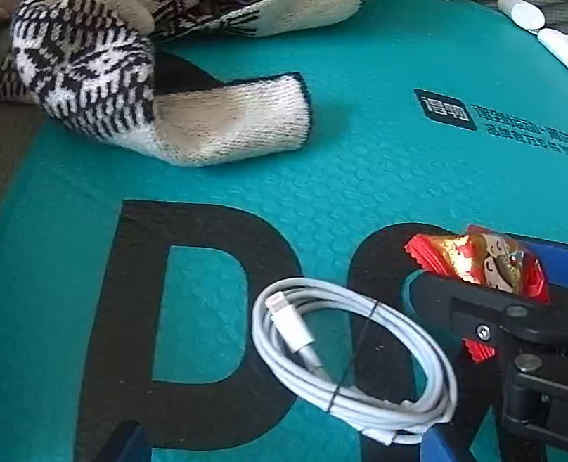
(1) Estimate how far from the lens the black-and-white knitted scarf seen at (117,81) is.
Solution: 17.3 cm
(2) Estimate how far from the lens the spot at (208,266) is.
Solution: 17.0 cm
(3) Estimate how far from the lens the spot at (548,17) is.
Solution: 55.7 cm
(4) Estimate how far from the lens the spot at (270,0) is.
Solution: 26.1 cm
